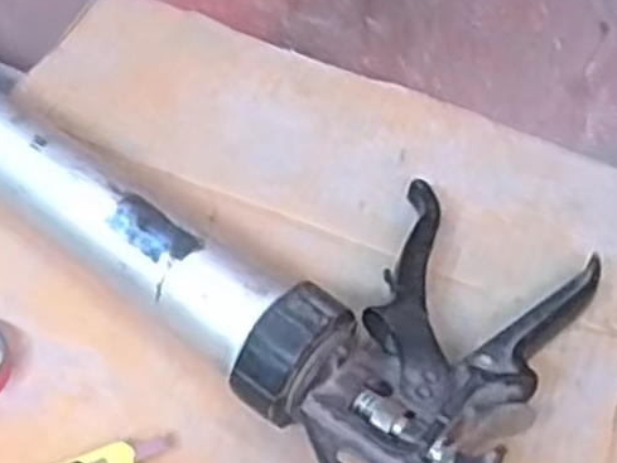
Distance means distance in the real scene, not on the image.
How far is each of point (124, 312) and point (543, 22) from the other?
11.64 inches

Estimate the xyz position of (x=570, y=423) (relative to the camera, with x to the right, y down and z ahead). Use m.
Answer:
(0.129, 0.094, 0.491)

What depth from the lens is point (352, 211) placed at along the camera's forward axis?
570 millimetres

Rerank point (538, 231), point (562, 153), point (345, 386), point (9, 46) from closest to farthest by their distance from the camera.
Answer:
point (345, 386), point (538, 231), point (562, 153), point (9, 46)

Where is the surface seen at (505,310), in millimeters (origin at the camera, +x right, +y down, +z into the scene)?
(105, 42, 530)

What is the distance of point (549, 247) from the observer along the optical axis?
0.562m

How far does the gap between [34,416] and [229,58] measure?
0.954 ft

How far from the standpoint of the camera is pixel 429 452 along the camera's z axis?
0.427 metres

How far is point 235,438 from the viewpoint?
467 mm

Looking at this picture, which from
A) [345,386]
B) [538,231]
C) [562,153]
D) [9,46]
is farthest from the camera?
[9,46]

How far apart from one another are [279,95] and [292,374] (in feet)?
0.822

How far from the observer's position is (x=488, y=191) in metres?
0.589

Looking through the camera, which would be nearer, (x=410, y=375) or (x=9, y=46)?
(x=410, y=375)

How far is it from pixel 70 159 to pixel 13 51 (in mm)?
324

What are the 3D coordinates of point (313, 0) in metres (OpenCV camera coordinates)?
(0.003, -0.156, 0.638)

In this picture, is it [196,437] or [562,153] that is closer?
[196,437]

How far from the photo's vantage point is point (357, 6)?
626 millimetres

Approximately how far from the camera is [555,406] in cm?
49.7

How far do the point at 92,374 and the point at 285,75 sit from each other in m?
0.260

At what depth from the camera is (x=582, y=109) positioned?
0.607m

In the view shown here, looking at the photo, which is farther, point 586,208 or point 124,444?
point 586,208

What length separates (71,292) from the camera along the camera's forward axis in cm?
52.0

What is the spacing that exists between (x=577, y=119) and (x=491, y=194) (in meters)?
0.079
